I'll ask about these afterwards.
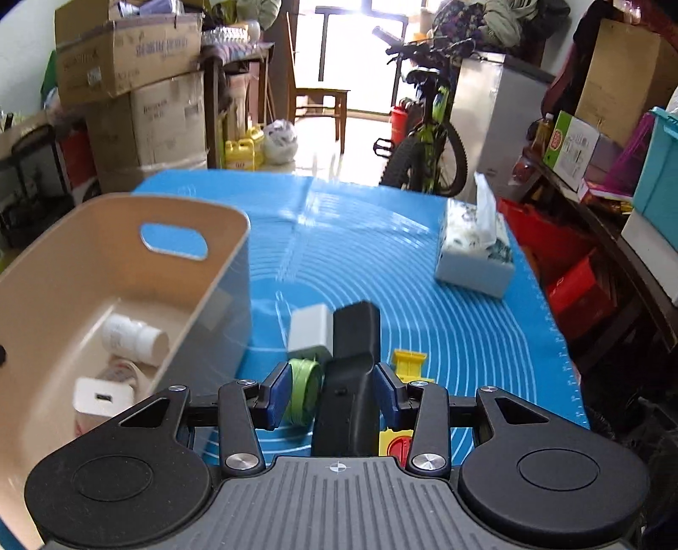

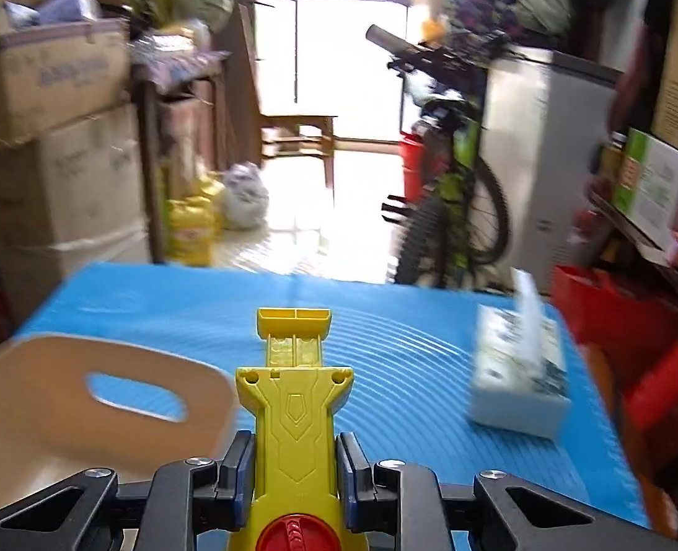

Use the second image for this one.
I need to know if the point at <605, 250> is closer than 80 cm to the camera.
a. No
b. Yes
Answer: a
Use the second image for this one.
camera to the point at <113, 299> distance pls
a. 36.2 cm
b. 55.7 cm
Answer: b
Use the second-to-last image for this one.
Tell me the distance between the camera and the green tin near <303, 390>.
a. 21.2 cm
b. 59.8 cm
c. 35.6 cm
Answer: a
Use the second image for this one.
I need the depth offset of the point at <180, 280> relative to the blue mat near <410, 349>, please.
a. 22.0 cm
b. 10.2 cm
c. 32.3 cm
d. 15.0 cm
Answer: b
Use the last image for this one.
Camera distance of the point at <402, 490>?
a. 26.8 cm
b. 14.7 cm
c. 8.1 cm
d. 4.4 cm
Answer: c
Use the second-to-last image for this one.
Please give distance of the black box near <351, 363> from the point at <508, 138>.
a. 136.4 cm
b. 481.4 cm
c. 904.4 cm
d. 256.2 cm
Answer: a
